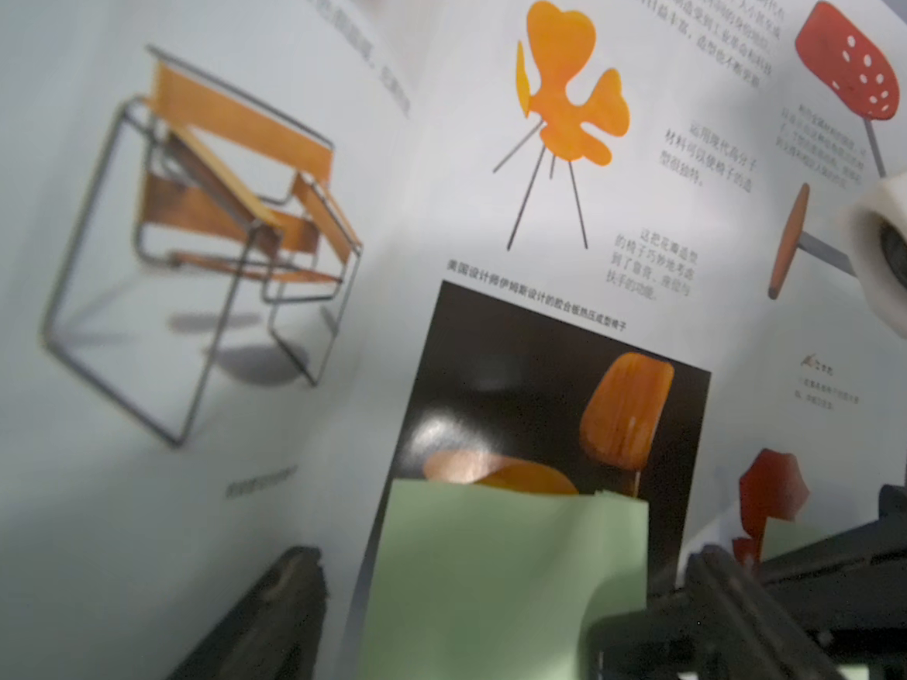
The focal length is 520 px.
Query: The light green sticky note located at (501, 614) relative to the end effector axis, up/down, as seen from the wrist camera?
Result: 0.021 m down
